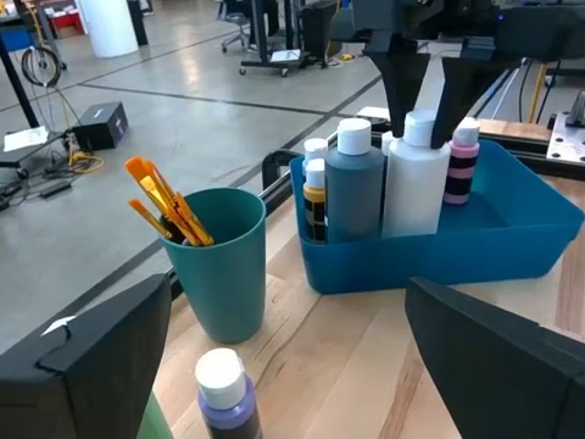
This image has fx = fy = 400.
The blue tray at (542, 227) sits 33.0cm from the gripper's fingertips.
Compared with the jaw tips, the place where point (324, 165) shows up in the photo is higher.
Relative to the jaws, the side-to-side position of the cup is 3.3cm to the left.
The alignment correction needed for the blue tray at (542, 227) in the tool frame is 23.8cm to the right and 6.3cm down.
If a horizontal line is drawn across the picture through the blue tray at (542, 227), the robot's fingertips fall below it.
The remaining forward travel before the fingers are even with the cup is 16.2cm.
